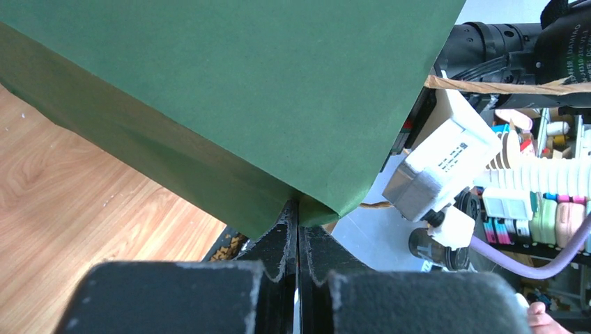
depth to point (371, 255): 57.1 centimetres
depth of point (539, 246): 357.2 centimetres
sensor-to-point (442, 156) distance: 14.7 centimetres
point (242, 300) distance from lens: 3.1 centimetres
point (326, 126) depth: 11.9 centimetres
